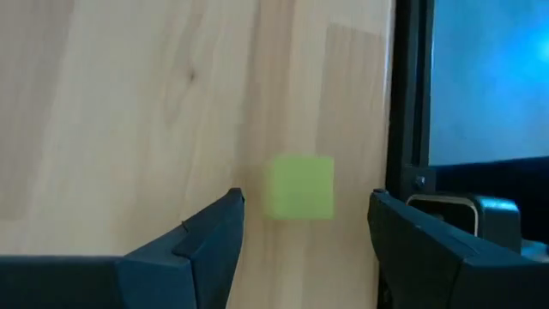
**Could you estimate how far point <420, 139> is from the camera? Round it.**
18 cm

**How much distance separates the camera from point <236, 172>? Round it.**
15 cm

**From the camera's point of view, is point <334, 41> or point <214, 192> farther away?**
point <334, 41>

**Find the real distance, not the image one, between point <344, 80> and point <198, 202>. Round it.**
12 cm

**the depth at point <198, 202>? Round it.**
15 cm

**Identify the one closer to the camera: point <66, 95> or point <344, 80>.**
point <66, 95>

